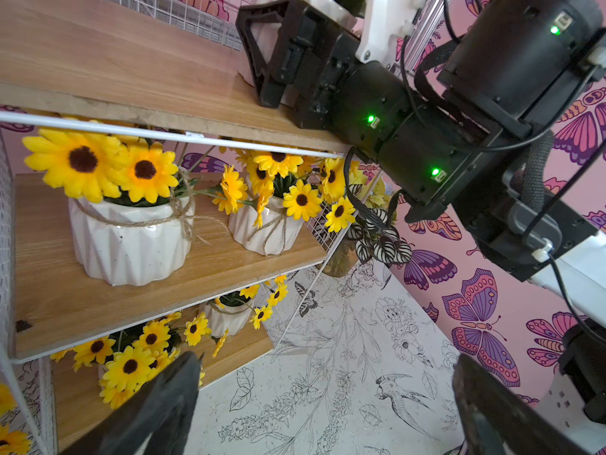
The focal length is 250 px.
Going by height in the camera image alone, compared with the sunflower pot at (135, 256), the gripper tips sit lower.
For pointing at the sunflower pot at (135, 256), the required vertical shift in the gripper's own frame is down.
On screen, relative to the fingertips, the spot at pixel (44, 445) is lower.
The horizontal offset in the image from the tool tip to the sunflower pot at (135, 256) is 5.9 in to the left.
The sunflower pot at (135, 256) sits 7.9 in from the camera.
